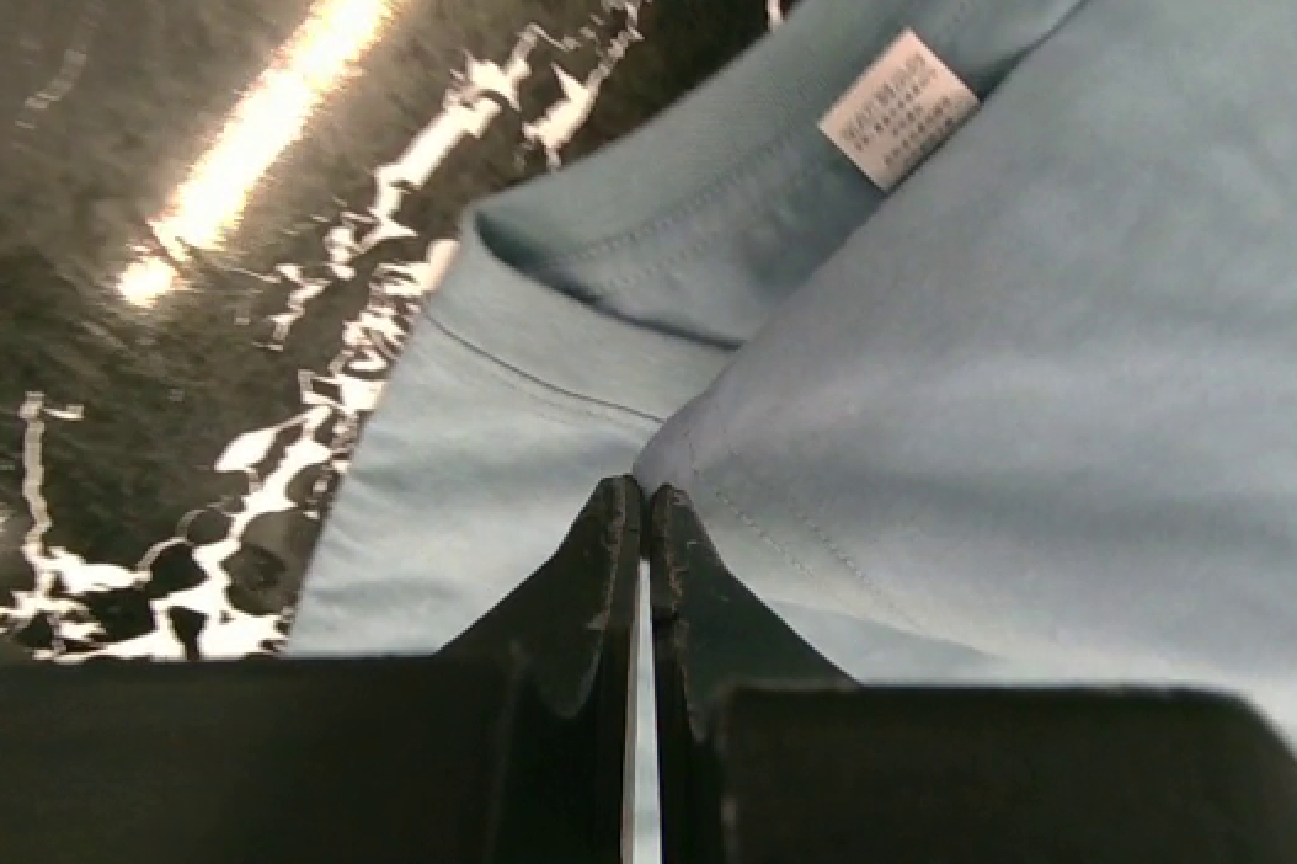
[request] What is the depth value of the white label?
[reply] 19.3cm
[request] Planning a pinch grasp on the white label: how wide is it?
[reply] 2.5cm
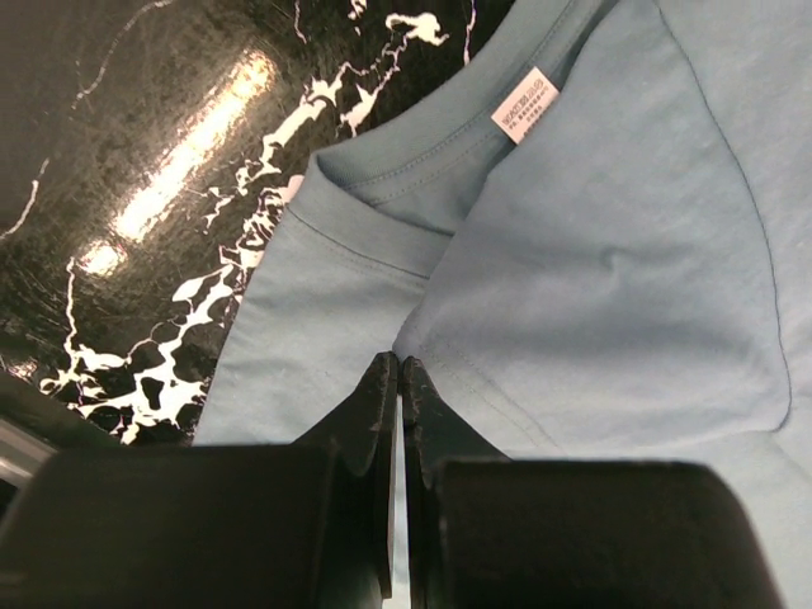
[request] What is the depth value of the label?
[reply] 19.7cm
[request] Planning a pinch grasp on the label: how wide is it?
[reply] 1.5cm
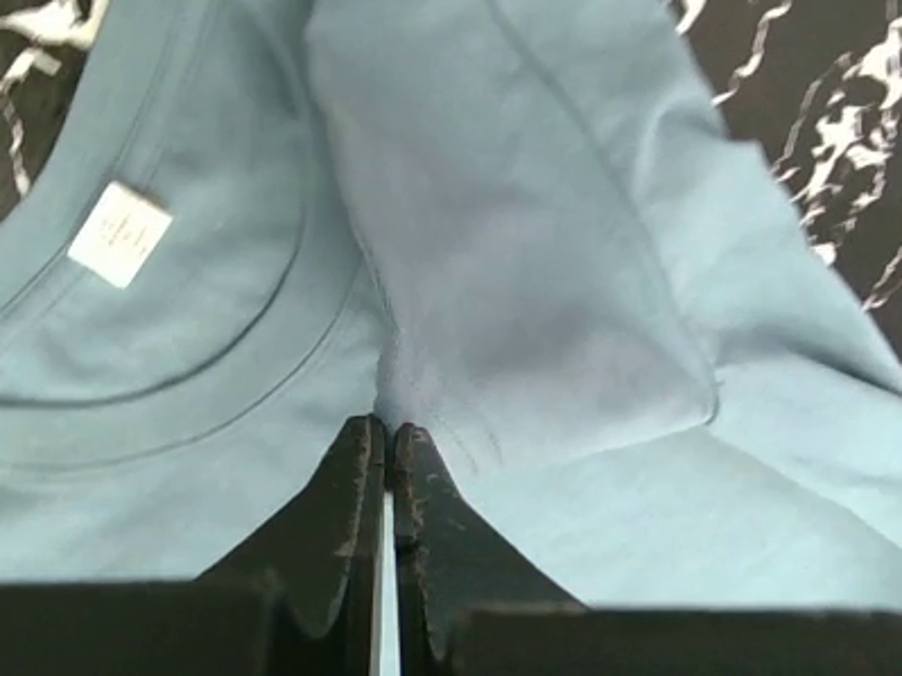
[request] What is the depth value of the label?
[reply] 26.8cm
